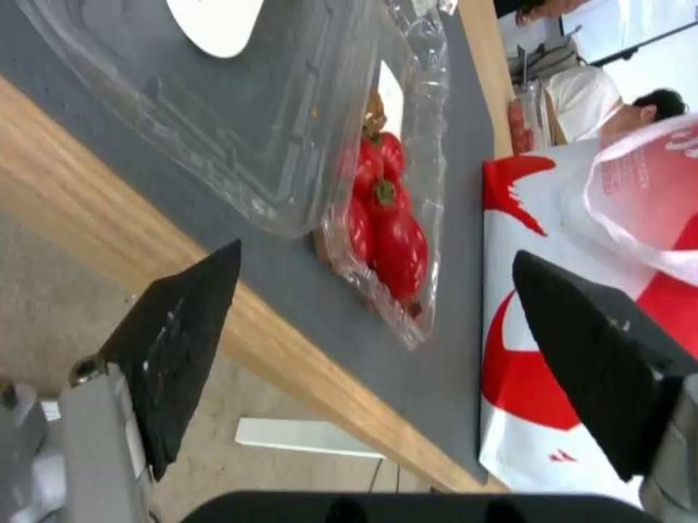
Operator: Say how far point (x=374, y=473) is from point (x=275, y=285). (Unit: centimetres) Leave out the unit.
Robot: 159.3
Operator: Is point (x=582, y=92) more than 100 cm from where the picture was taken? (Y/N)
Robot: Y
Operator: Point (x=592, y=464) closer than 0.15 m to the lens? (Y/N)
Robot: N
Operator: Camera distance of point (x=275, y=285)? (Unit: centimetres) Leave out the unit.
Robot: 15.3
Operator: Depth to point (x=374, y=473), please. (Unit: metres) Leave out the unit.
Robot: 1.574
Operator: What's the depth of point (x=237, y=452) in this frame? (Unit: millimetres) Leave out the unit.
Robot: 1010
